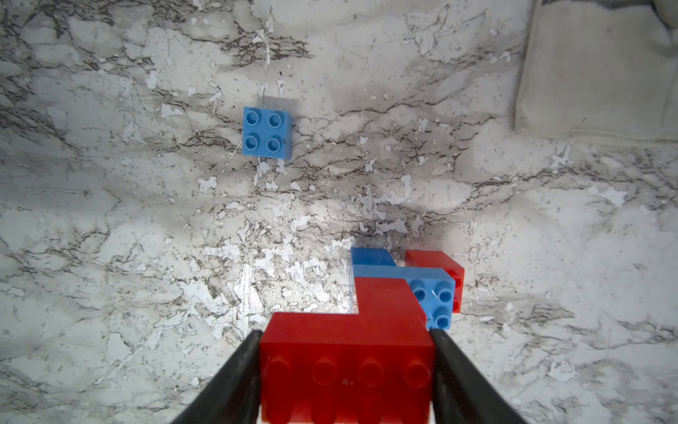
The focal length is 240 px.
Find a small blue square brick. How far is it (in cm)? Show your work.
Pixel: (267, 125)
Edges: (242, 132), (291, 135)
Apparent size = √((291 - 242)² + (135 - 132)²) = 49 px
True size ≈ 3.5 cm
Distance from the camera = focal length × true size / apparent size = 240 × 3.5 / 49 = 17.1 cm
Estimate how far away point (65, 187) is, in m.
0.197
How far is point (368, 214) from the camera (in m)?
0.201
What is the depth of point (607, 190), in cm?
19.8
